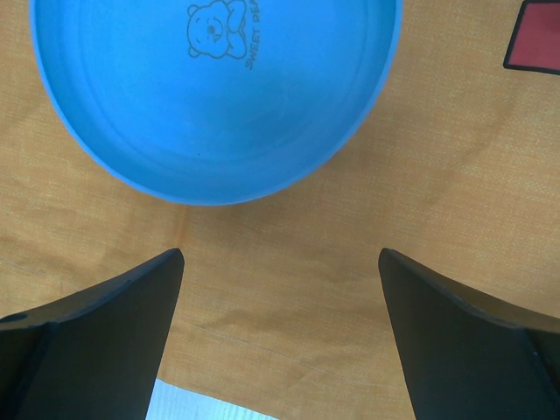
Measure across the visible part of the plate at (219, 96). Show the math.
Actual size ~ 17.7 cm
Edges: (51, 102), (374, 102)
Size in pixels = 374 - 51 = 323 px
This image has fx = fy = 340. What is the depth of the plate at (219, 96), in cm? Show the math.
Depth = focal length * actual size / size in pixels = 340 * 17.7 / 323 = 18.6 cm
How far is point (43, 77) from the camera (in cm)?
18.8
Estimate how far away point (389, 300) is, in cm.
13.8
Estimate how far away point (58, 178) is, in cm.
22.5
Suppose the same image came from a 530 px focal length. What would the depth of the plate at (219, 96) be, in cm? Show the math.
Depth = focal length * actual size / size in pixels = 530 * 17.7 / 323 = 29.0 cm
